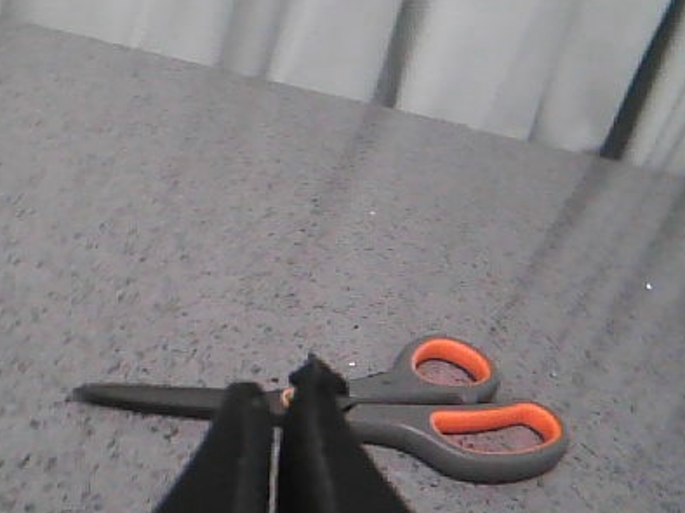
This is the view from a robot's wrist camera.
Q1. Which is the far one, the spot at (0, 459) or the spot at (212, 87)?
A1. the spot at (212, 87)

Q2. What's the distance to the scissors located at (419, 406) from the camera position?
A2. 35.5cm

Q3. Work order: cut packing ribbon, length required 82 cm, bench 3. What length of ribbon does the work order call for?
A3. The work order calls for 82 cm of ribbon.

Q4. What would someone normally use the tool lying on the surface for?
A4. Cutting things like paper or fabric.

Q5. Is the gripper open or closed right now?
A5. The gripper looks closed or nearly closed, with only a narrow gap between its fingers.

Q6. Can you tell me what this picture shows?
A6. A pair of scissors with grey and orange handles lies on a speckled grey surface in front of a pale, folded backdrop, with dark gripper fingers in the foreground.

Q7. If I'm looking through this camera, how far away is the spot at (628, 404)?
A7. 43.4cm

